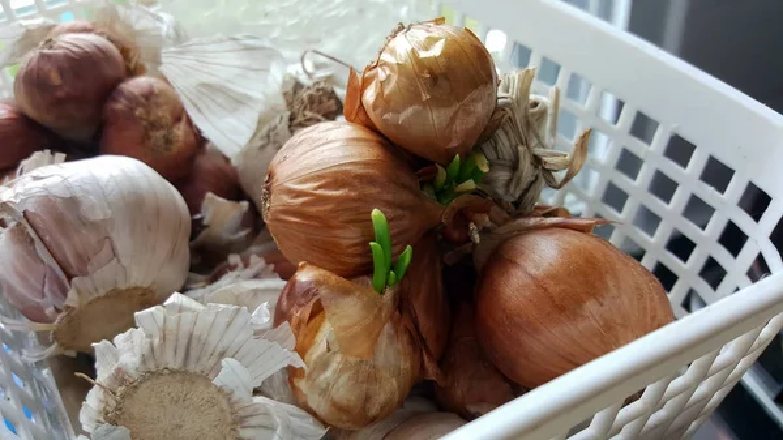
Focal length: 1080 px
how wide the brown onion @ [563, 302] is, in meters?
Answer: ~0.06 meters.
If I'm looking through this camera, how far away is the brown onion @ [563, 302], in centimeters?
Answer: ~33 centimeters.
